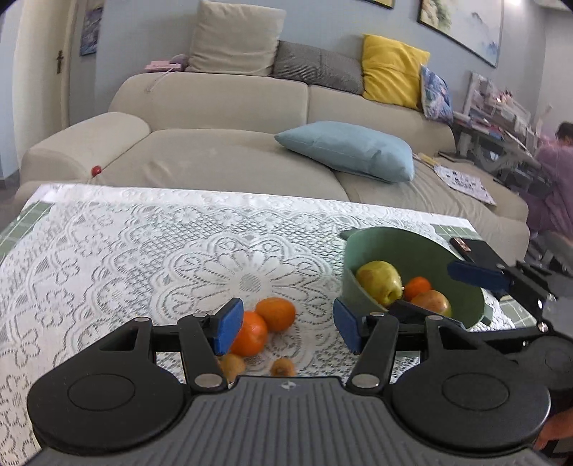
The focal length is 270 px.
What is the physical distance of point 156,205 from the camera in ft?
1.56

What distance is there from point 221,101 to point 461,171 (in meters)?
1.22

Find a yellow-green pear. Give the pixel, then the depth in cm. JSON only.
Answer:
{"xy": [379, 281], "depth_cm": 30.7}

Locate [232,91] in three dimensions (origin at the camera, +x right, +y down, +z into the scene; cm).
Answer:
(-25.6, -68.8, 109.7)

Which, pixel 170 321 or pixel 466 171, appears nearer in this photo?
pixel 170 321

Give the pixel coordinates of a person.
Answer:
[557, 172]

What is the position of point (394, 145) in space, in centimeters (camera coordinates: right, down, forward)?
(34.6, -30.4, 78.4)

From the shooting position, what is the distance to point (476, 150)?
1388mm

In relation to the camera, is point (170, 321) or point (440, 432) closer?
point (440, 432)

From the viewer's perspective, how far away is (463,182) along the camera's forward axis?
1010mm

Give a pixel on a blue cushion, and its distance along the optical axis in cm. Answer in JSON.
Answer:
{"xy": [347, 151], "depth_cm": 76.8}

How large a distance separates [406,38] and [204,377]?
1.82 meters

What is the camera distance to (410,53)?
44.57 inches

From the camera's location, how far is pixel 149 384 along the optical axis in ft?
0.17

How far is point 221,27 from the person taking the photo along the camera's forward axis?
960 mm

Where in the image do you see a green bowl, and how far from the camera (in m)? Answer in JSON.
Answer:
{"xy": [390, 234], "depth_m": 0.369}

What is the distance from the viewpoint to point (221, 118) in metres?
1.11

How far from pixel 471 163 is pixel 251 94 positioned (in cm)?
126.8

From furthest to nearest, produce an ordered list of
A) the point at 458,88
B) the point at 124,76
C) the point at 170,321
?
the point at 458,88, the point at 124,76, the point at 170,321

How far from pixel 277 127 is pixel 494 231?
3.454 ft

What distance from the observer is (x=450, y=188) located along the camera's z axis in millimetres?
910

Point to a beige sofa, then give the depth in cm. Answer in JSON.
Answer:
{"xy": [221, 164], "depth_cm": 68.9}
